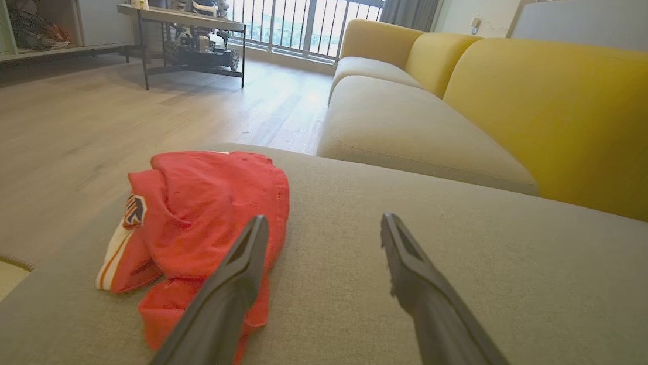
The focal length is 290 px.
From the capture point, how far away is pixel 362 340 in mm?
212

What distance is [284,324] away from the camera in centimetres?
21.3

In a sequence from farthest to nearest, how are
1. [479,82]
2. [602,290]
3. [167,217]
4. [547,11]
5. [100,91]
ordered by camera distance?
1. [100,91]
2. [547,11]
3. [479,82]
4. [602,290]
5. [167,217]

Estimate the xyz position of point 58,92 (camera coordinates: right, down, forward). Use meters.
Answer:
(-1.496, -0.512, 1.581)

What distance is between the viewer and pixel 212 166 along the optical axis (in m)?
0.296

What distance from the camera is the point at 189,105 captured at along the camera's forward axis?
5.795 ft

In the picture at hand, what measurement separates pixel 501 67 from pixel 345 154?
33.56 inches

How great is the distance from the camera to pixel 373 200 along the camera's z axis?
387 mm

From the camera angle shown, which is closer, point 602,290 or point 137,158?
point 602,290

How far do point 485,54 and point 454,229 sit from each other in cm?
126.2

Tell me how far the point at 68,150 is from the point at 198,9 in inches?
79.51

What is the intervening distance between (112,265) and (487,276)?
0.346 meters

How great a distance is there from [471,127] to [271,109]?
4.447 feet

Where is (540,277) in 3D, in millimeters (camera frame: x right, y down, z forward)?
(234, 103, 299)

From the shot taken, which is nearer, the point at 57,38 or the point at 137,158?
the point at 137,158

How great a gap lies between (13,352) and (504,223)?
508mm

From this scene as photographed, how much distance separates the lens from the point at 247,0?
3.734m

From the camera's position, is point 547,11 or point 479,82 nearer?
point 479,82

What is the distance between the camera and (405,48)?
2.722 meters

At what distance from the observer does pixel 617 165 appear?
63.0 centimetres

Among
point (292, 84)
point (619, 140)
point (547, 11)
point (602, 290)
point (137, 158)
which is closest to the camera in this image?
point (602, 290)

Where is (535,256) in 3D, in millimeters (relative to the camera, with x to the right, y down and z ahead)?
(250, 88, 329)

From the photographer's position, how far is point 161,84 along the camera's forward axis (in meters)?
2.033
